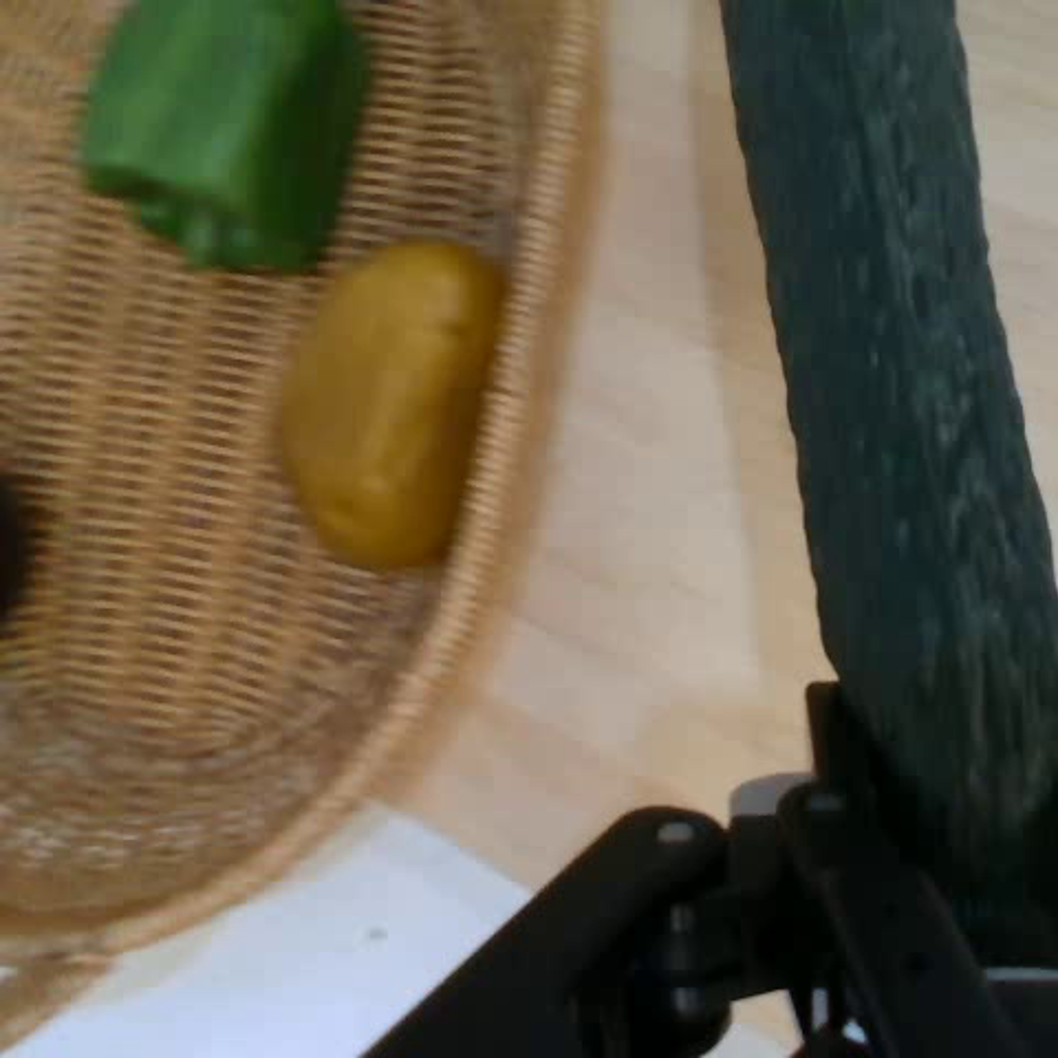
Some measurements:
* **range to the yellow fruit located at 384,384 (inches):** 13.7
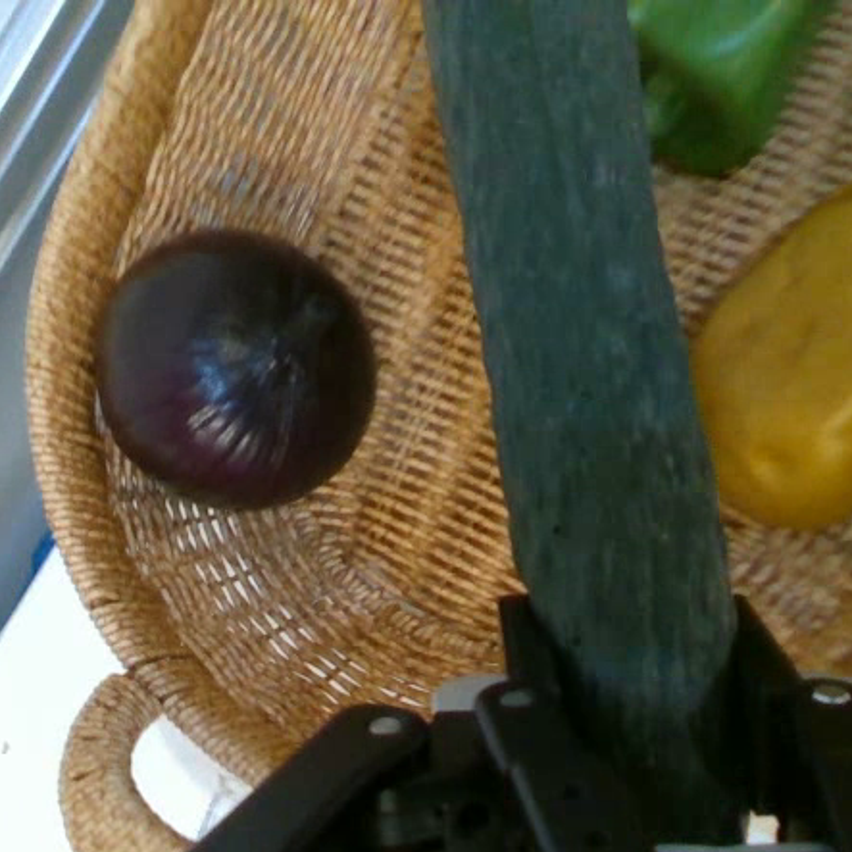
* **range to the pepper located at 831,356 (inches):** 11.1
